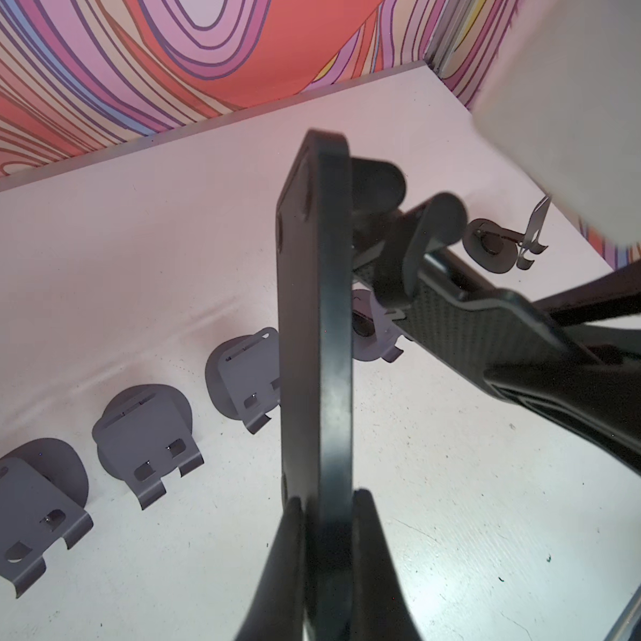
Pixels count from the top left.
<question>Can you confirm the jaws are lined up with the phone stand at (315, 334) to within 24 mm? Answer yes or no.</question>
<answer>No.</answer>
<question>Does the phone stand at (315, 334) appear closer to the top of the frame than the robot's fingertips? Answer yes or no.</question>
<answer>Yes.</answer>
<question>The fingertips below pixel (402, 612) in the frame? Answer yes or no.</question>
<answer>No.</answer>
